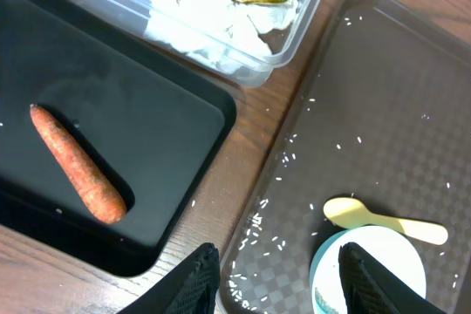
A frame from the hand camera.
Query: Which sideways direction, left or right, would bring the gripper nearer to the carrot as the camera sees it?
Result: left
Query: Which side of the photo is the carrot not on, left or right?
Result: right
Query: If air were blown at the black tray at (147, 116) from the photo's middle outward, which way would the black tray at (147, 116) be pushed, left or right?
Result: left
